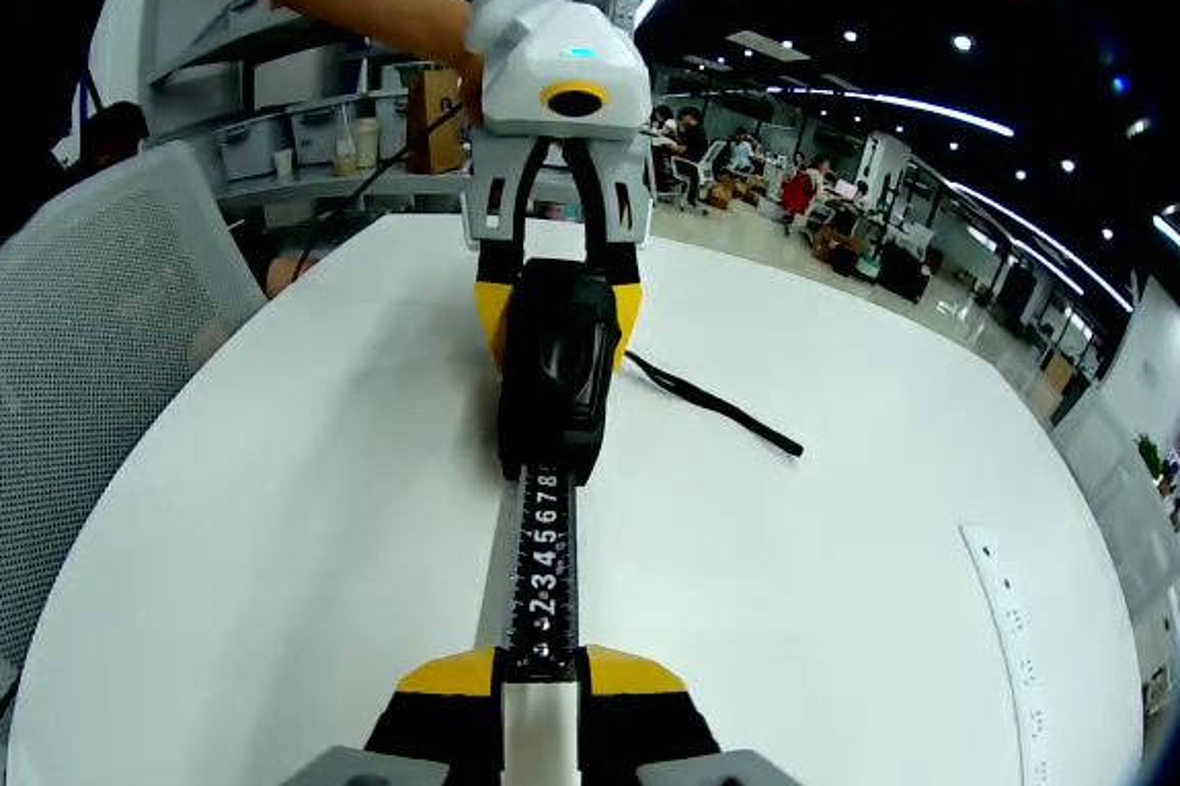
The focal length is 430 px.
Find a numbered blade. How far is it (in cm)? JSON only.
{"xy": [542, 624], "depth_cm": 12.5}
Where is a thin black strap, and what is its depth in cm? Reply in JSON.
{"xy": [674, 384], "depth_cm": 26.6}
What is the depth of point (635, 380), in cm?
27.2
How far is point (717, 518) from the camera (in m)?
0.20
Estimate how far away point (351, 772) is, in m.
0.05
